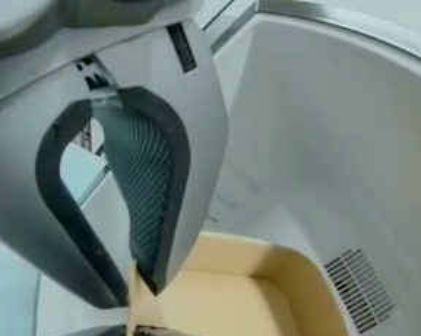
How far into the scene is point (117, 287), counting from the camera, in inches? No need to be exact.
Approximately 4 inches
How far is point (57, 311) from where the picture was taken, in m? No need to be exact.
Approximately 0.21 metres
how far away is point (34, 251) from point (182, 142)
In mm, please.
Approximately 79 millimetres
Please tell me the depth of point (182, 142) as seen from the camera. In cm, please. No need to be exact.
Approximately 10 centimetres
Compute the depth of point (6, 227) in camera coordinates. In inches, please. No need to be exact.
Approximately 2 inches
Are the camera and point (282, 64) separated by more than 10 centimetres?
Yes
